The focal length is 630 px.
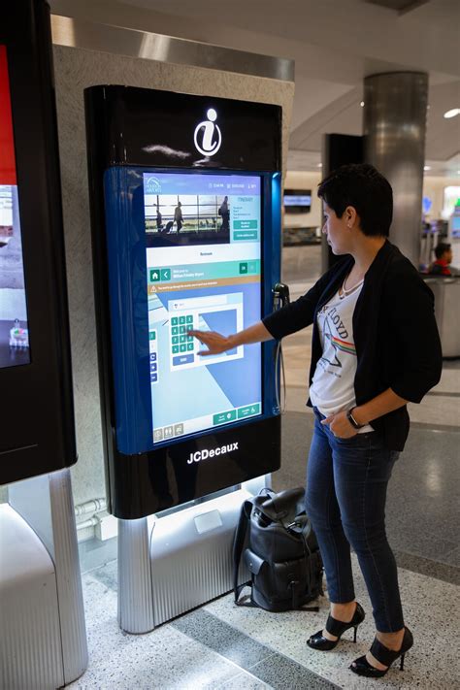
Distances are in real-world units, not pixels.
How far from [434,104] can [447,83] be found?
3.99 ft

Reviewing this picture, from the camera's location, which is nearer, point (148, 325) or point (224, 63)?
point (148, 325)

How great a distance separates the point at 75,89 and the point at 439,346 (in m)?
1.50

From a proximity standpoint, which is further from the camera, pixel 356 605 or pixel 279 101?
pixel 279 101

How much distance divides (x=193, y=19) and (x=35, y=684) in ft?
14.4

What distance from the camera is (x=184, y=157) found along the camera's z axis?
2061mm

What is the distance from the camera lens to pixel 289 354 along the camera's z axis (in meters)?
7.66

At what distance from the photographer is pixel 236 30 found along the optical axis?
4828 millimetres

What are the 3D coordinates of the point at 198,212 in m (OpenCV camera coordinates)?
(-0.11, -0.46, 2.19)

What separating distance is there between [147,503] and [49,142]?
1.21 metres

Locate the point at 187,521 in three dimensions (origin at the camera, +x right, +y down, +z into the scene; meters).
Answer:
(-0.17, 0.70, 2.51)

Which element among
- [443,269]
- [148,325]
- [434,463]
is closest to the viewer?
[148,325]

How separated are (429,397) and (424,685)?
12.9 ft

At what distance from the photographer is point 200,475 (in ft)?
7.66

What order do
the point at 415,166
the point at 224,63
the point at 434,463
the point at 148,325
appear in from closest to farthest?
the point at 148,325
the point at 224,63
the point at 434,463
the point at 415,166

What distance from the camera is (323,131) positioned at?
34.6 ft

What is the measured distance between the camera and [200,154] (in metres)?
2.10

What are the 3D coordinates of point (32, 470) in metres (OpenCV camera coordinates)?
(-0.58, 0.37, 1.85)

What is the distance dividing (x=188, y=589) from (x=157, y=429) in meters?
0.71

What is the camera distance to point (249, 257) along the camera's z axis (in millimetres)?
2412

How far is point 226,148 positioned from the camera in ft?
7.13

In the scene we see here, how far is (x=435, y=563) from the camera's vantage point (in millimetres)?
2863

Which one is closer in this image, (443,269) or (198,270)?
(198,270)
